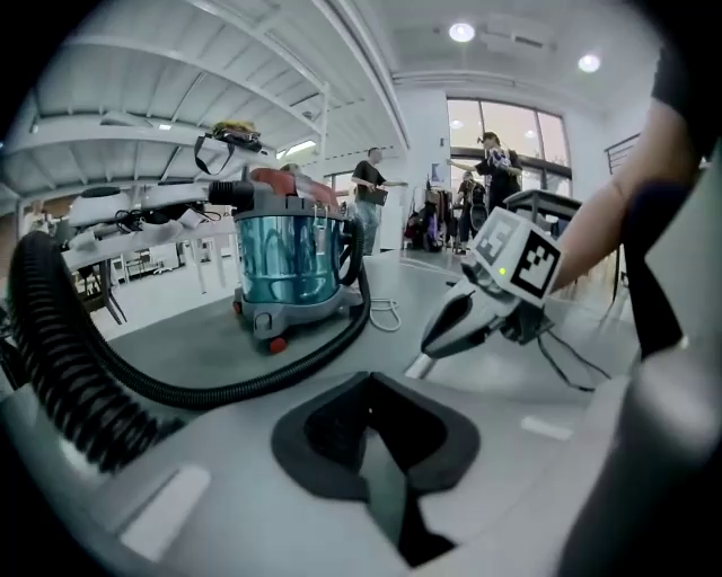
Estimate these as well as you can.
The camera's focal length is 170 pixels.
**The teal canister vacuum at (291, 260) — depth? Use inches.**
15.7 inches.

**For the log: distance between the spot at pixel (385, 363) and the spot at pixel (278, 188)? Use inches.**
19.0 inches.

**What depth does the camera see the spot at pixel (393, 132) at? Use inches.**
117.0 inches.

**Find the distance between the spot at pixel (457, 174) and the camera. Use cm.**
355.0 centimeters.

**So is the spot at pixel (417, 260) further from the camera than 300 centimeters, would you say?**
Nope.

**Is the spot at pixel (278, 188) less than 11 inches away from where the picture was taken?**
Nope.

